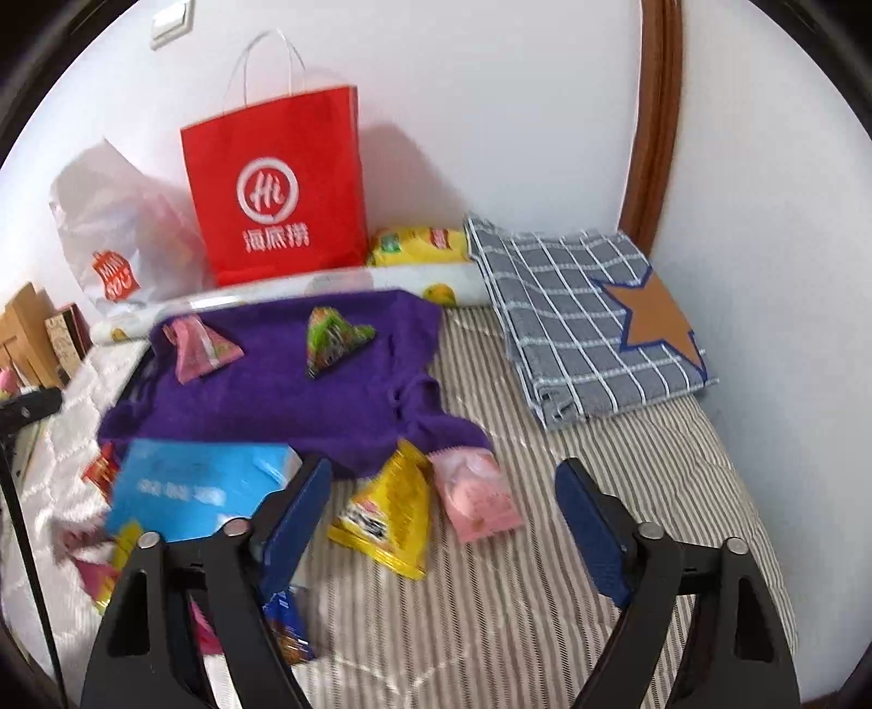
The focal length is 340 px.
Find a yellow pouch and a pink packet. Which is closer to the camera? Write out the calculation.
Yellow pouch: pixel (390, 517), depth ≈ 18.2 cm
Pink packet: pixel (477, 493), depth ≈ 21.0 cm
Comparison: 18.2 < 21.0
Closer to the camera: yellow pouch
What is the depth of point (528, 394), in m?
0.301
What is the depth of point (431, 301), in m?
0.385
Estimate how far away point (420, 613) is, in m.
0.169
